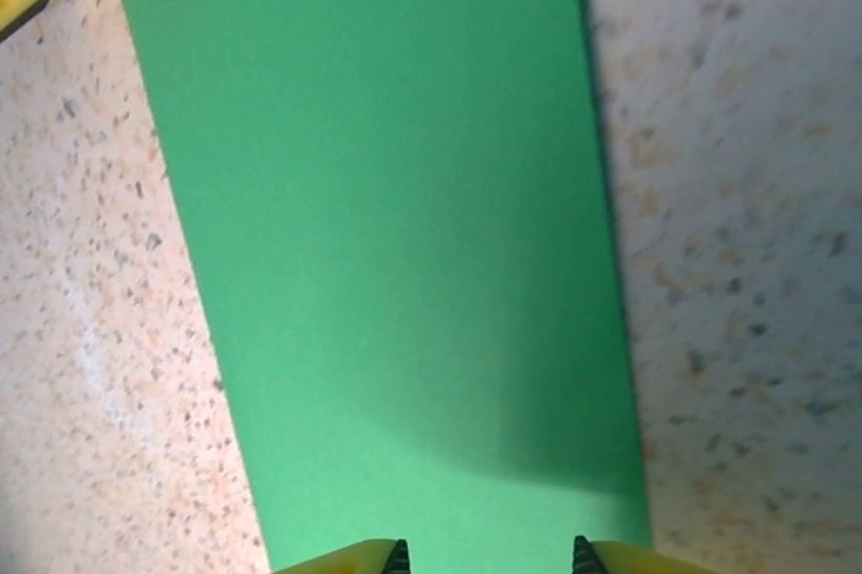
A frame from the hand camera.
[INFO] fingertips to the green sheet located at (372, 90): 7.3 cm
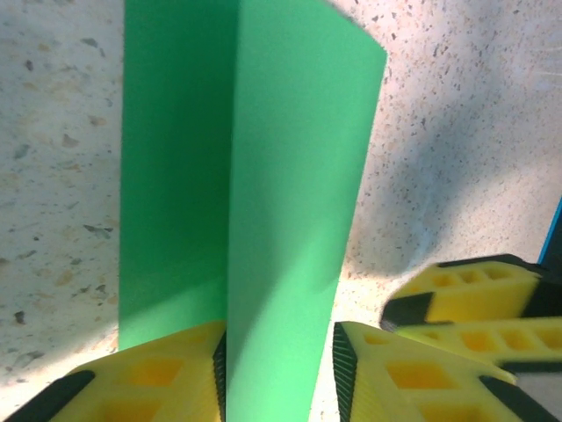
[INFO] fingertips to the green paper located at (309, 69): 8.2 cm
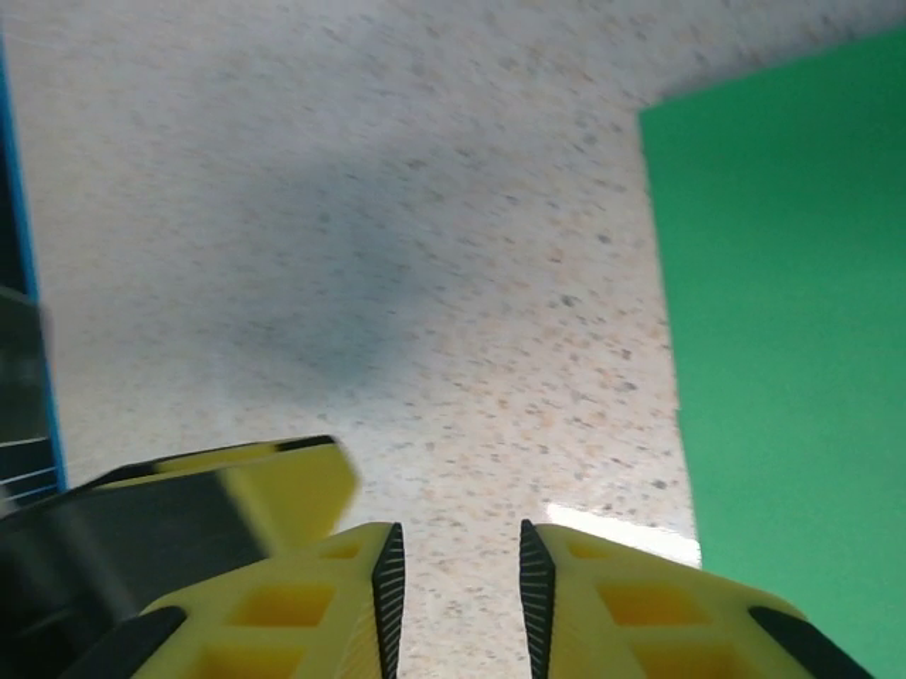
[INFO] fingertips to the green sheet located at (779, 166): 14.8 cm
